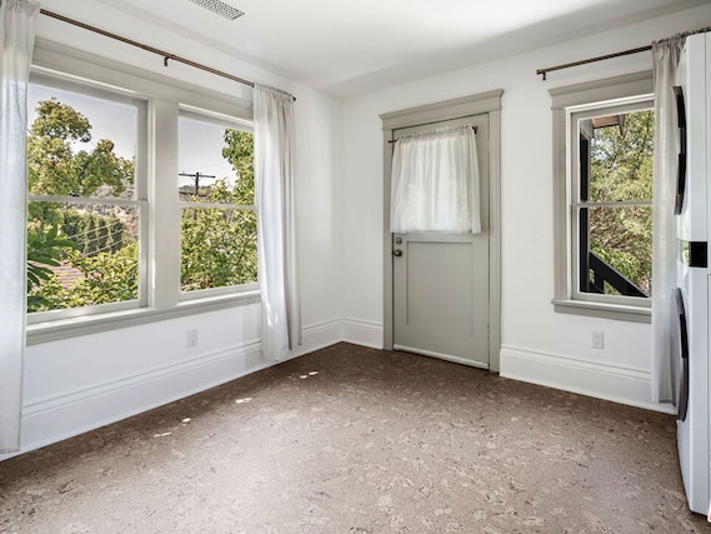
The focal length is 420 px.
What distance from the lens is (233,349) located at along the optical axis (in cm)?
343

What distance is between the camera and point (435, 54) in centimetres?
330

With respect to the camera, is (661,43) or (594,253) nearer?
(661,43)

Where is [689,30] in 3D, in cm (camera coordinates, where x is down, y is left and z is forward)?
(-147, -208, 252)

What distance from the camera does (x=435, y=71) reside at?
11.9 ft

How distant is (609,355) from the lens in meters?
2.91

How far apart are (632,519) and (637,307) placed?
5.37 ft

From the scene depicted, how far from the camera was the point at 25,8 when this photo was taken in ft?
7.27

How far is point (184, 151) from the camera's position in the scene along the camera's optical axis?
10.5 ft

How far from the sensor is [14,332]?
2180mm

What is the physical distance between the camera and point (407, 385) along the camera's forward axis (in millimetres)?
3192

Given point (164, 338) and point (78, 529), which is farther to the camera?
point (164, 338)

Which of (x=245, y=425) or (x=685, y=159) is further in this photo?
(x=245, y=425)

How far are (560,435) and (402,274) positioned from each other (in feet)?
6.63

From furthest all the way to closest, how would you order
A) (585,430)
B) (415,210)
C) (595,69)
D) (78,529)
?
(415,210)
(595,69)
(585,430)
(78,529)

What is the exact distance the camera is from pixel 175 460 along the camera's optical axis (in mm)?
2201

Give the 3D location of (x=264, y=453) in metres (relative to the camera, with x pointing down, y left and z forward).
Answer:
(1.00, 0.49, 2.26)

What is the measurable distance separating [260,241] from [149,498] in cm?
200

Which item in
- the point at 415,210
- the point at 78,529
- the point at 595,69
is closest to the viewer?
the point at 78,529

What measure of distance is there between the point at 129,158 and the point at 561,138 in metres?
3.09

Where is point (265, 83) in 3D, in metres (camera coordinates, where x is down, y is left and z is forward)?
(-1.59, 0.77, 3.62)

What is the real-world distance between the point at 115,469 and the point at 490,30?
3.52m

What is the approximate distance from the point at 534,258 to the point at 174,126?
2870 millimetres
